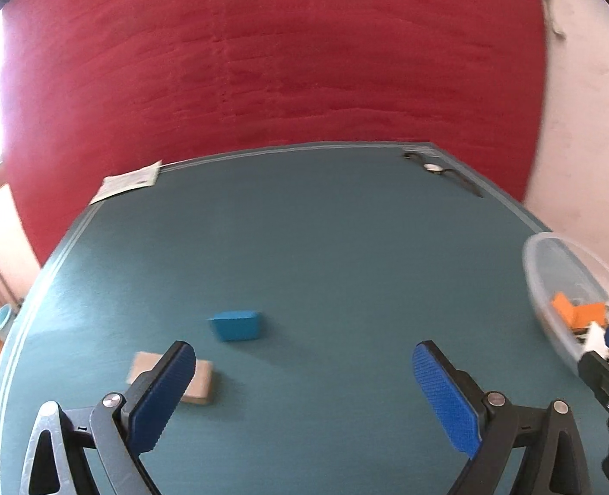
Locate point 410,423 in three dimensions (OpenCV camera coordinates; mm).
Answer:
(65, 105, 126)

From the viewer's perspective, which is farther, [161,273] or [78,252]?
[78,252]

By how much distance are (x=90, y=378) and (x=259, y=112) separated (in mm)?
527

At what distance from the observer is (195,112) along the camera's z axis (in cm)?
46.6

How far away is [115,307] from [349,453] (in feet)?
0.75

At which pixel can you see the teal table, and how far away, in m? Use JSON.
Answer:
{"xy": [325, 242], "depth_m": 0.270}

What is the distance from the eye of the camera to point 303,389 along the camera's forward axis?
0.493 feet

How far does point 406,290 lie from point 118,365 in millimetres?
246

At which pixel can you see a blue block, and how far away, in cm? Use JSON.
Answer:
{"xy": [235, 324], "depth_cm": 17.0}

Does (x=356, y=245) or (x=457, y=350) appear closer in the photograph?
(x=457, y=350)

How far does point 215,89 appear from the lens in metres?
0.45

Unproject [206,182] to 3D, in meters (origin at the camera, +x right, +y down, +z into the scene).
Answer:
(-0.156, -0.105, 0.399)

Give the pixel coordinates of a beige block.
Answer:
(200,378)

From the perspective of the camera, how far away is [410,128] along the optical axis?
55.7 cm

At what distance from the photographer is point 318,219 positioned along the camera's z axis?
30.3cm

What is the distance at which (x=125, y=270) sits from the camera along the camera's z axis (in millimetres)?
241

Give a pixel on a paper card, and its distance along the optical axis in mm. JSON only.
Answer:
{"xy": [129, 179], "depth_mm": 431}

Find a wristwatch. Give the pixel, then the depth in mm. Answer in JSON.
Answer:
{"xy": [437, 169], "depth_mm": 422}

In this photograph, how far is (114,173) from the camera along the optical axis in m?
0.48

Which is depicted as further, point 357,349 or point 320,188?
point 320,188

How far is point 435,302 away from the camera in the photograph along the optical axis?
0.664 feet

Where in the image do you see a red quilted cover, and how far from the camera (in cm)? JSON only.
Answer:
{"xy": [282, 69], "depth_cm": 45.3}

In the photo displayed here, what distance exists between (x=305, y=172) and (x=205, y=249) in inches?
8.46
